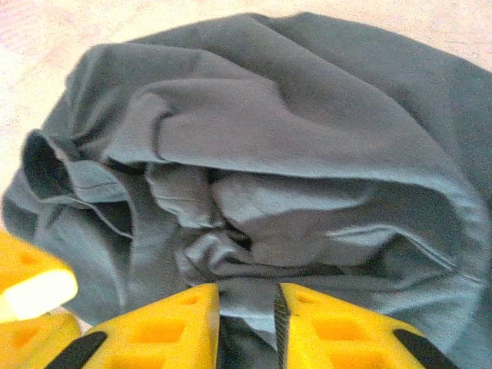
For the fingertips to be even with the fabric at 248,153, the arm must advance 5.3 centimeters.
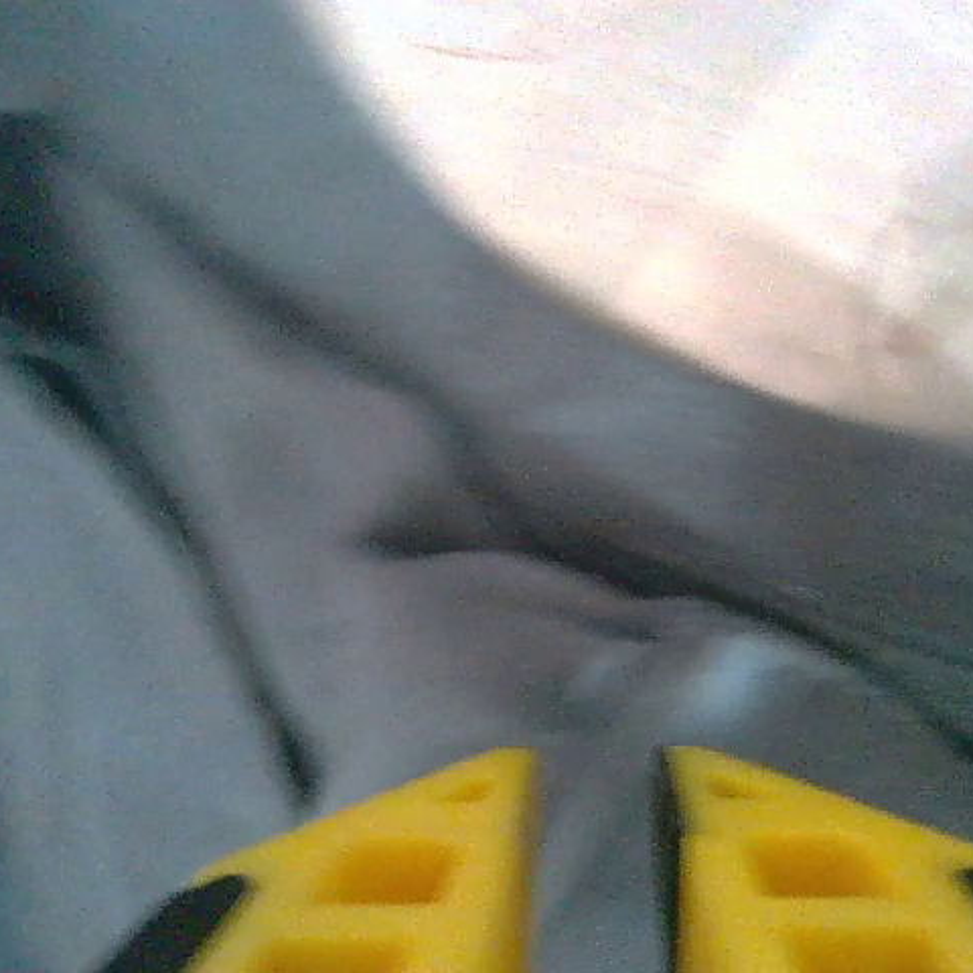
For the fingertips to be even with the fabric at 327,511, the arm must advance 5.3 centimeters.
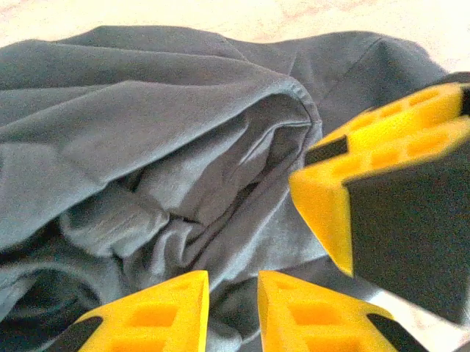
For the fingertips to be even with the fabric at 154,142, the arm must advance 6.4 centimeters.
